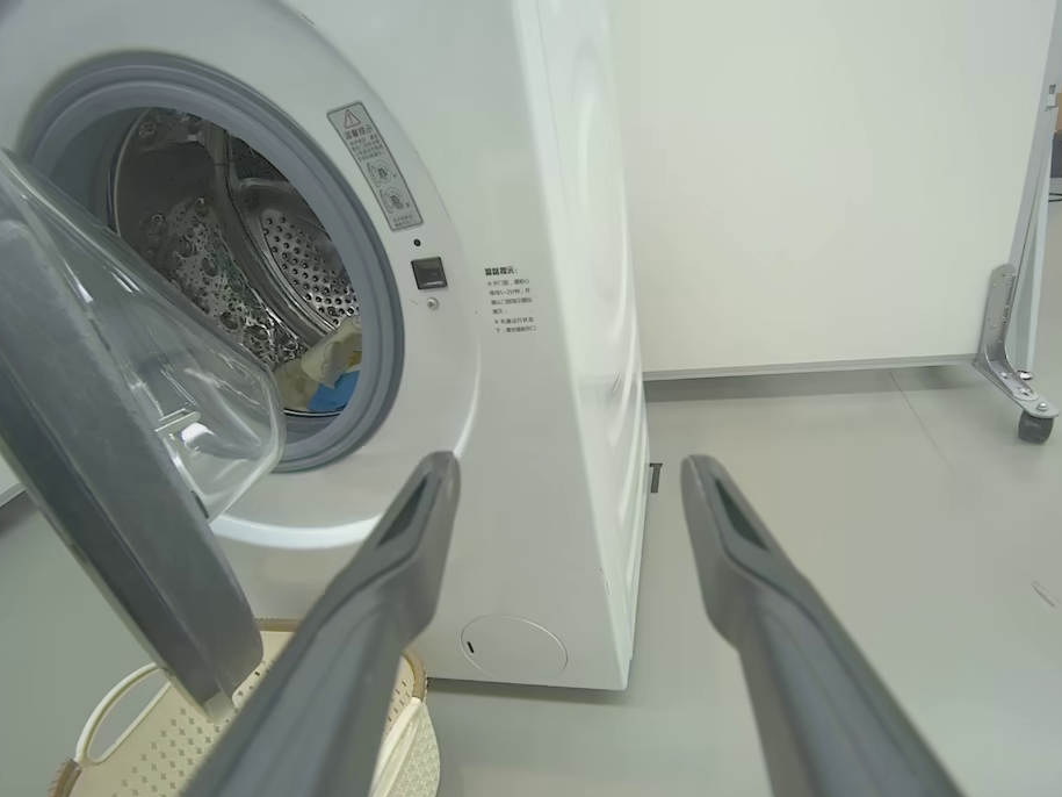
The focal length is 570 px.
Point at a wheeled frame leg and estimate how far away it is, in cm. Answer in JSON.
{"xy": [1035, 425], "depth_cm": 83.8}
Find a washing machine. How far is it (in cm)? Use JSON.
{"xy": [344, 158], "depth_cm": 36.6}
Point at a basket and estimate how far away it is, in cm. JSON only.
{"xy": [116, 788], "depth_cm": 48.5}
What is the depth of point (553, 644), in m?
0.564
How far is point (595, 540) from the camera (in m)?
0.483
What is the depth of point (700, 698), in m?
0.600
